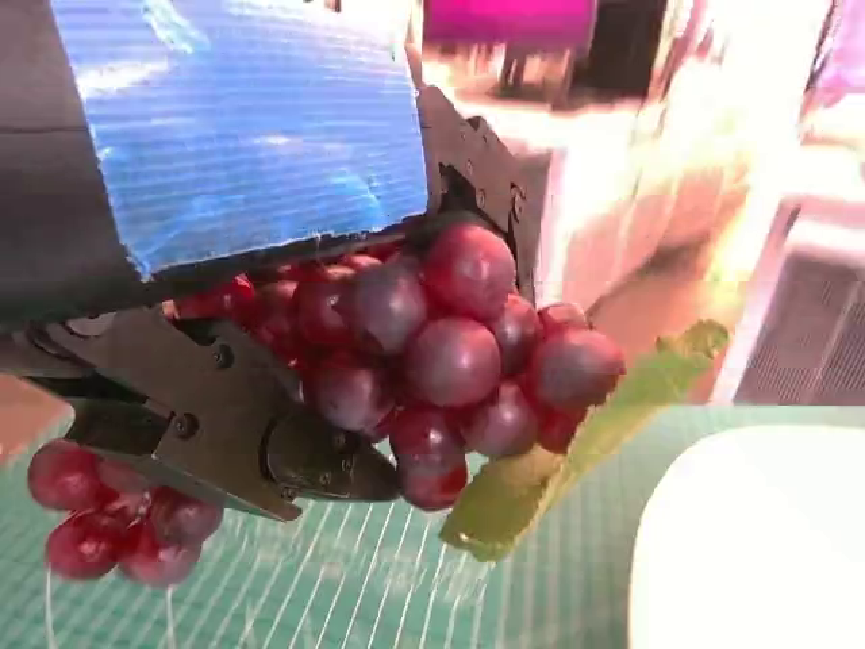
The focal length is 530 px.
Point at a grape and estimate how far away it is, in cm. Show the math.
Position in the image: (433, 345)
Edge pixels: (404, 363), (500, 363)
Span in the image = 500 - 404 = 96 px
Actual span ~ 2.0 cm
Distance = focal length * actual span / span in the image = 530 * 2.0 / 96 = 11.0 cm
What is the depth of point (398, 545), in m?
0.256
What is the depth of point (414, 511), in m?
0.277
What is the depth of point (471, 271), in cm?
10.8
